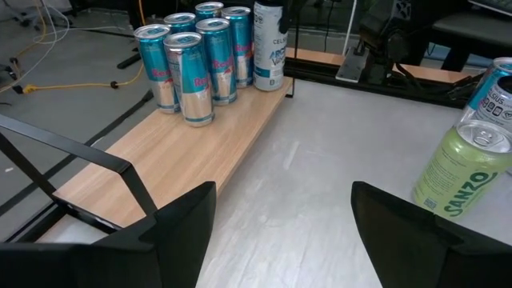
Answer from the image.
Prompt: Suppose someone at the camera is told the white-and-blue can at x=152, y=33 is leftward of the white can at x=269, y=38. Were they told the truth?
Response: Yes

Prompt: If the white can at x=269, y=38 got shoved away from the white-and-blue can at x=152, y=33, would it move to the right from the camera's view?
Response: Yes

